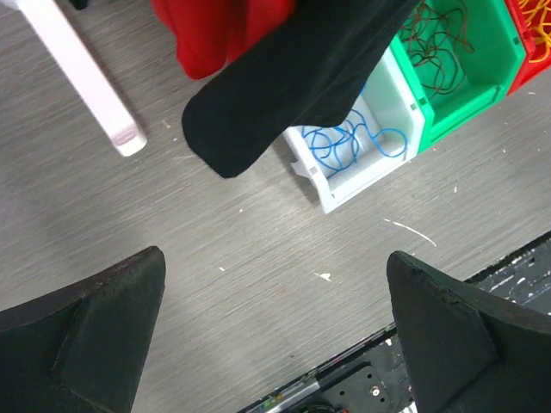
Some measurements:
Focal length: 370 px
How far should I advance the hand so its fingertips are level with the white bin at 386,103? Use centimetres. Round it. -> Around 24 cm
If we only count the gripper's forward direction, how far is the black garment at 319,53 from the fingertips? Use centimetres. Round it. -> Around 8 cm
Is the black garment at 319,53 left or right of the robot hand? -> Right
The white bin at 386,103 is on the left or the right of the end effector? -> Right
